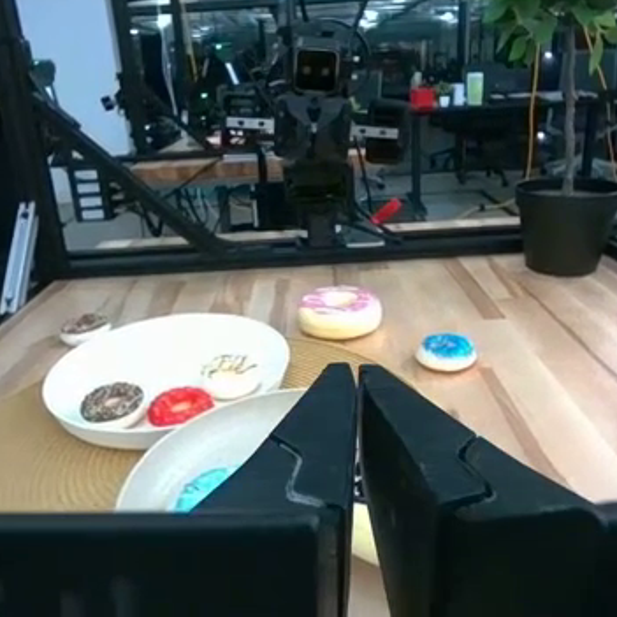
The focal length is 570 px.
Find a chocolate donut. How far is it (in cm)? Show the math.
Location: (111, 403)
Opposite edges: (82, 409), (143, 394)
Size in the image = √((143 - 82)² + (409 - 394)²) = 63 px
Real size ≈ 4.5 cm
Depth = focal length × real size / size in the image = 570 × 4.5 / 63 = 40.7 cm
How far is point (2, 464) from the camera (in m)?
0.381
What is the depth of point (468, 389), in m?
0.447
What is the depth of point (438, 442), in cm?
7.3
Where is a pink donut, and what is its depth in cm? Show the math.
Location: (341, 299)
Opposite edges: (301, 302), (372, 296)
Size in the image = √((372 - 301)² + (302 - 296)²) = 71 px
Real size ≈ 7.2 cm
Depth = focal length × real size / size in the image = 570 × 7.2 / 71 = 57.8 cm
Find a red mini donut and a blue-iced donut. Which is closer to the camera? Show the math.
Red mini donut: pixel (181, 403), depth ≈ 40.8 cm
Blue-iced donut: pixel (447, 352), depth ≈ 47.7 cm
Comparison: 40.8 < 47.7
Answer: red mini donut
